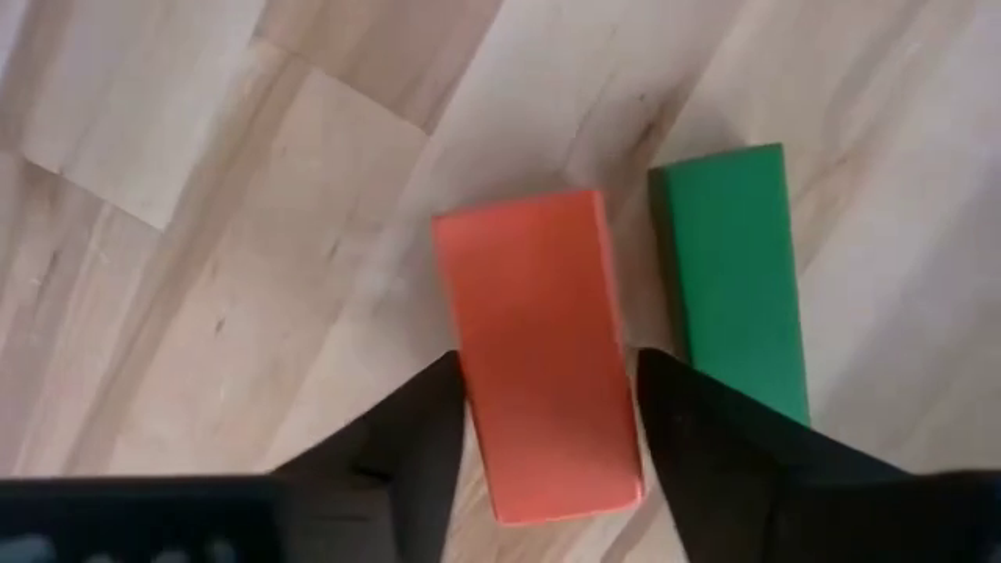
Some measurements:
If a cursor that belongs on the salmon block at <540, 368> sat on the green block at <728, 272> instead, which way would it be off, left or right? right
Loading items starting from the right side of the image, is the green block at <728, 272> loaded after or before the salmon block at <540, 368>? before
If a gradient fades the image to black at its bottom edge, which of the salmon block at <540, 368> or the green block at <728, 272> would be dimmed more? the salmon block
